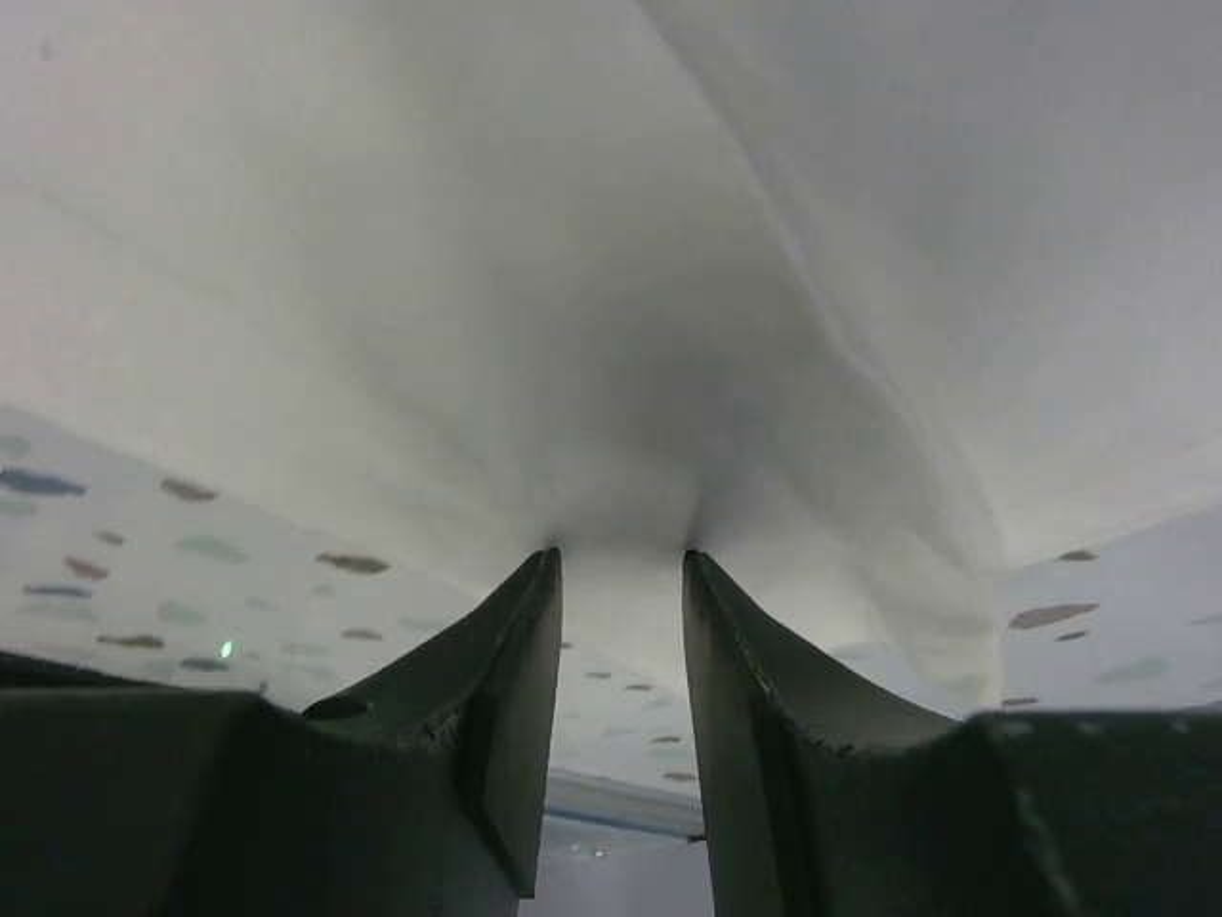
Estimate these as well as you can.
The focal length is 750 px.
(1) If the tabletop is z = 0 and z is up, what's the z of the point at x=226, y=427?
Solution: 0.0cm.
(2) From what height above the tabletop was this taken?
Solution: 7.9cm.
